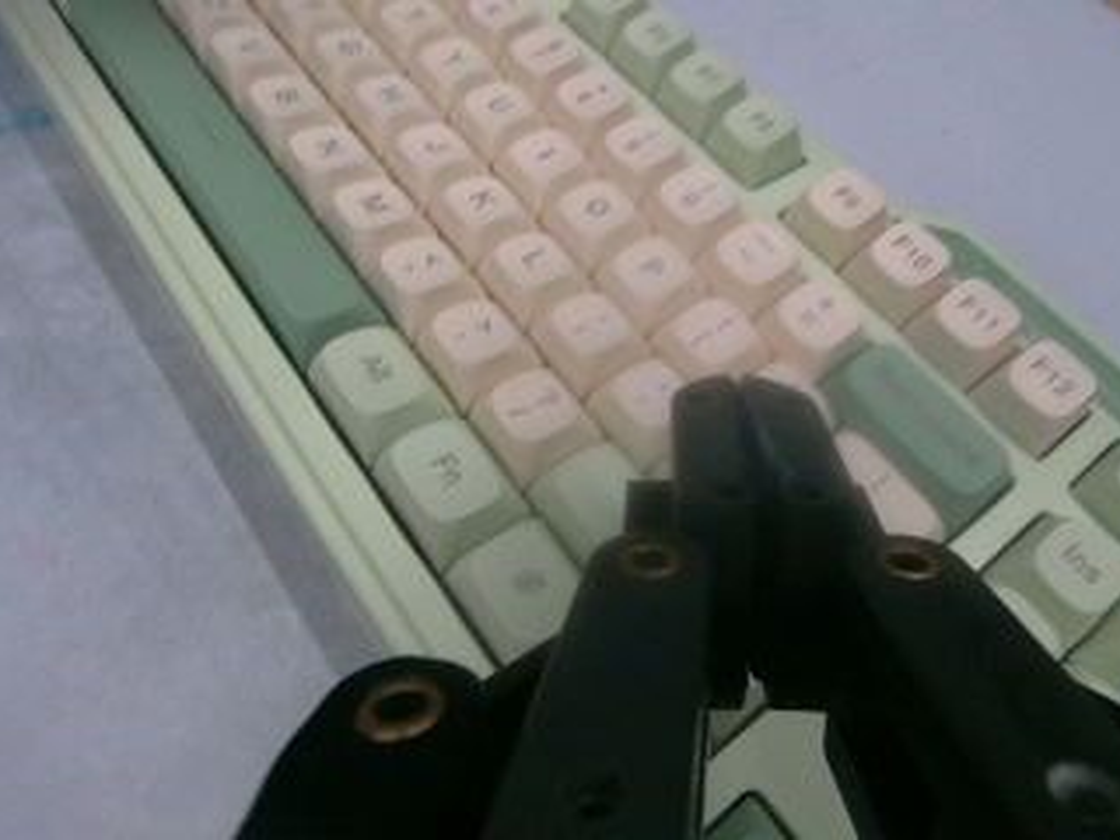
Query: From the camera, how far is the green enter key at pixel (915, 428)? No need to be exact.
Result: approx. 14 cm
